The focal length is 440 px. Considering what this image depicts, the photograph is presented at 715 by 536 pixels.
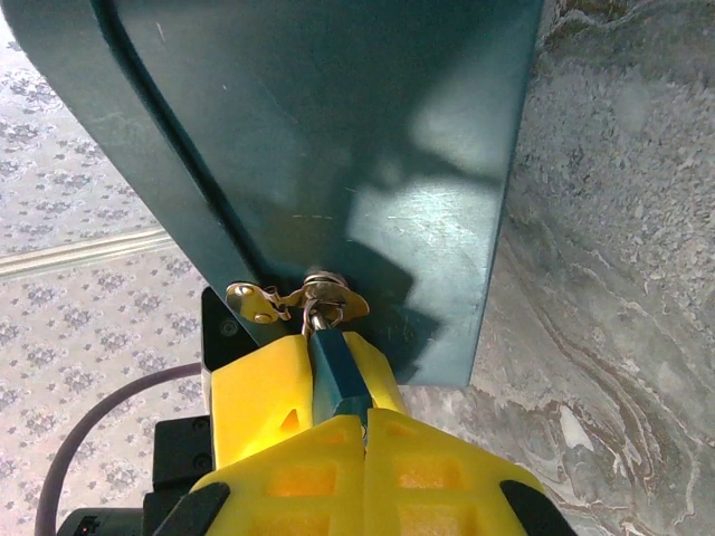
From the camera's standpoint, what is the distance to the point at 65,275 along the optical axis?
2.718 feet

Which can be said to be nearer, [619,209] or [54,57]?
[54,57]

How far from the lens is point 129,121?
7.1 cm

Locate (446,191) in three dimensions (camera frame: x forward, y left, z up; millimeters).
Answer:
(82, -16, 14)

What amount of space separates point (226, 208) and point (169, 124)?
2.2cm

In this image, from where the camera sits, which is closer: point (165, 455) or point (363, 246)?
point (363, 246)

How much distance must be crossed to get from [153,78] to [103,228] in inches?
33.48

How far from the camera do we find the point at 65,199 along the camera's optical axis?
27.09 inches

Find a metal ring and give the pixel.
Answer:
(307, 315)

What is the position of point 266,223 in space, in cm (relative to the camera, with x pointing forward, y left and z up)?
(9.4, 2.0, 1.0)

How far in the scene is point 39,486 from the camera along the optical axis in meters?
0.713

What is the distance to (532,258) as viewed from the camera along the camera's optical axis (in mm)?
180

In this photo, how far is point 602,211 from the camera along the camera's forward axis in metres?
0.130

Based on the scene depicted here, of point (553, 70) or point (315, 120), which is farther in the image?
point (553, 70)

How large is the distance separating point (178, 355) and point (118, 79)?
796 millimetres

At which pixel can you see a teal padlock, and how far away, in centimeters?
[337,377], 9.8 centimeters

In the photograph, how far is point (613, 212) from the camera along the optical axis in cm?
12.5

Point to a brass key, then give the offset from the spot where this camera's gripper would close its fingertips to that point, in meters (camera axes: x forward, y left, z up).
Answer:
(253, 302), offset (0.023, 0.029, 0.026)

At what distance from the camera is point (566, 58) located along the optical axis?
13.1 centimetres

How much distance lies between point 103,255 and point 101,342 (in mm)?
168
